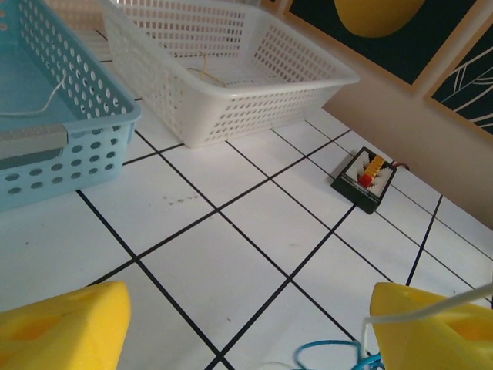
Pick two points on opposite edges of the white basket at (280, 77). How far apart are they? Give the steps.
Actual size ≈ 36.2 cm
Opposite edges: (120, 73), (355, 73)
Size in pixels = 355 - 120 = 235 px
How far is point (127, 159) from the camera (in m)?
0.324
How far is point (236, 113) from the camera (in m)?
0.347
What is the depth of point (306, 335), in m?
0.255
